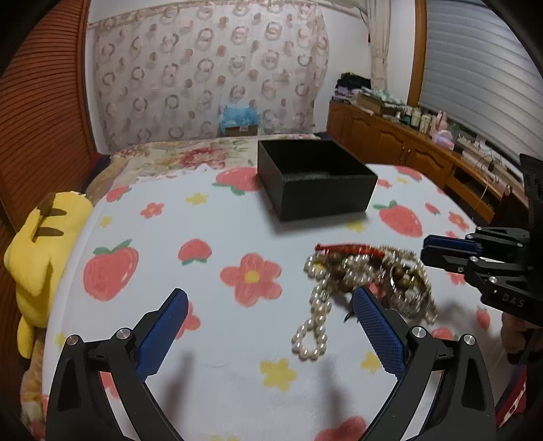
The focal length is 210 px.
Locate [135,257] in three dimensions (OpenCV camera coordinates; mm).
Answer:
(-147, 29, 192)

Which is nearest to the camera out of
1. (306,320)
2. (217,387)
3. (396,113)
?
(217,387)

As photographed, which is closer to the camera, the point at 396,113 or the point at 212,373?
the point at 212,373

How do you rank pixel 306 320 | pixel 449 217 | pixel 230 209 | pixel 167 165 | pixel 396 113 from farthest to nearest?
pixel 396 113 > pixel 167 165 > pixel 449 217 > pixel 230 209 > pixel 306 320

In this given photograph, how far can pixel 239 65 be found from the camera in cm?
147.7

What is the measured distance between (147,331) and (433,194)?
49.5cm

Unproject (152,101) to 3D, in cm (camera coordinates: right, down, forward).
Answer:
(-110.9, -121.1, 143.3)

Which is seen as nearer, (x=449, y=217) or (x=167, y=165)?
(x=449, y=217)

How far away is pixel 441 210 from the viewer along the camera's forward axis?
0.297m

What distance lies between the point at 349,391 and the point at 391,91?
7.682 feet

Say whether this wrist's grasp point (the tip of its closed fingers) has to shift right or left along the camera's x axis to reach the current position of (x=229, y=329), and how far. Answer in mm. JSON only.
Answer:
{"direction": "left", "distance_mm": 33}

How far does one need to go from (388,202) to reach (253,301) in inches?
10.29

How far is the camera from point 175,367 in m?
0.119

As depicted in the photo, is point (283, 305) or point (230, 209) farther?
point (230, 209)

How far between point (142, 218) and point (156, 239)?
54 mm

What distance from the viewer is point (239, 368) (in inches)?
4.96

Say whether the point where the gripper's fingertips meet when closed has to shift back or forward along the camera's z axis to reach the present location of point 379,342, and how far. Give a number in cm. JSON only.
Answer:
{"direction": "back", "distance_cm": 5.5}

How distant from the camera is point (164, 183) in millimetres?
303

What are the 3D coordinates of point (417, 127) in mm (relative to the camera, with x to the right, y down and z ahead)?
(1234, -876, 1281)

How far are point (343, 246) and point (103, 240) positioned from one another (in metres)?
0.288

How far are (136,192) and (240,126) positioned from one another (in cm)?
170.2

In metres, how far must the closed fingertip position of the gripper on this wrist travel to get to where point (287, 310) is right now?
0.048

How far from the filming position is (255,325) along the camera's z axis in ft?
0.500

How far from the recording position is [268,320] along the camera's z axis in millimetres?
157

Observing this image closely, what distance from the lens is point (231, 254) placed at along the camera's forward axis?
0.205m

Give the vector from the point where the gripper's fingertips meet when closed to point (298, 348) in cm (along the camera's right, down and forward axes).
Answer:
(2.0, 5.3, 0.6)

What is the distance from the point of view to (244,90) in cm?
167.5
